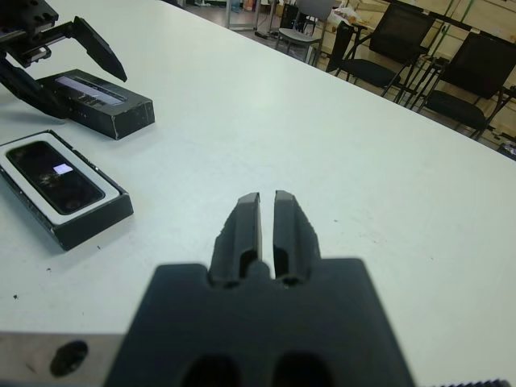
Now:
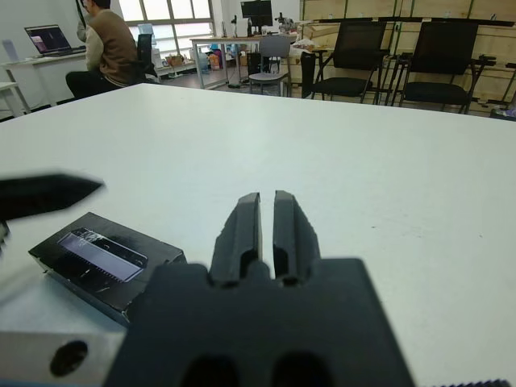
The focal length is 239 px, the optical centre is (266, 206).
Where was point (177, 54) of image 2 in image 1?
out of view
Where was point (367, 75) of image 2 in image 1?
[398, 68]
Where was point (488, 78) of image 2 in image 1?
[510, 111]
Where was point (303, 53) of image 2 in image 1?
[342, 23]
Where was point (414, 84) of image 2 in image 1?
[439, 93]
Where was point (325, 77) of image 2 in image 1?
[356, 57]
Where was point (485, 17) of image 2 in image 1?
out of view
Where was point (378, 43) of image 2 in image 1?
[420, 38]
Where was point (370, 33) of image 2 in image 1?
[415, 25]
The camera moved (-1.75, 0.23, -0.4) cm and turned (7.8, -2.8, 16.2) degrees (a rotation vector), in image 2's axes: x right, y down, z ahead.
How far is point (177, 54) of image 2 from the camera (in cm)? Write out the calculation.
Same point in image 1: out of view, so can't triangulate
Depth by eye ≈ 400.0 cm
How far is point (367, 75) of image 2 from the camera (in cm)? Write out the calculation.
Same point in image 1: (398, 68)
Lens distortion: small
Corrected for the turn = (398, 68) rotated by (-7.8, 2.8, -16.2) degrees = (365, 75)
Parallax in x = 365 − 367 = -2 px, too small to triangulate
Depth by eye ≈ 223.2 cm
